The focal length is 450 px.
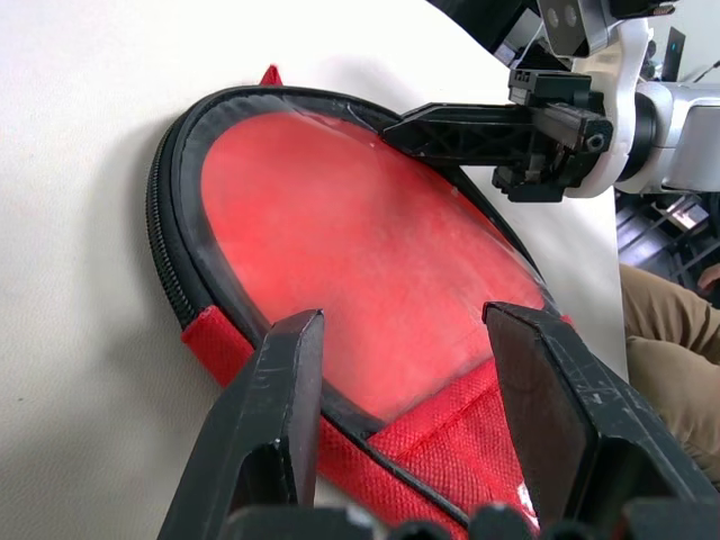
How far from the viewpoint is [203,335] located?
0.112 metres

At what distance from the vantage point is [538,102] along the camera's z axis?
0.206 meters

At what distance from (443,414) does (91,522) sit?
0.096 metres

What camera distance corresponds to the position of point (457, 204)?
23.2 centimetres

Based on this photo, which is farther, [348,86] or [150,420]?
[348,86]

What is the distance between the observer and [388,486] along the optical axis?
4.37 inches

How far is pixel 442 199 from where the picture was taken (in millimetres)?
225

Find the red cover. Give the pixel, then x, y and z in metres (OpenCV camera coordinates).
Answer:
(360, 226), at (0.000, -0.020, 0.190)

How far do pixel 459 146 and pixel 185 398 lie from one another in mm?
168

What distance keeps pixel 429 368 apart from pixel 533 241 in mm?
169

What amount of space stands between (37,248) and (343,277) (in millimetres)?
93

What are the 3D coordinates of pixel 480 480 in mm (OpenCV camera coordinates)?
(35, 61, 131)

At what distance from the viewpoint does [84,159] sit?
5.57 inches

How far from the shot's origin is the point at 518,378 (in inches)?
3.35

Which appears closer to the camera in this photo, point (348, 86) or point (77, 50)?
point (77, 50)

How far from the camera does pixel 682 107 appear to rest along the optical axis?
217 millimetres

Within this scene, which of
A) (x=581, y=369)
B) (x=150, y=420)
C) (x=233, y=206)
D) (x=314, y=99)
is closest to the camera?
(x=581, y=369)

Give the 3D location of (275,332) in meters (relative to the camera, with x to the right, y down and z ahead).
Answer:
(-0.017, 0.012, 0.090)
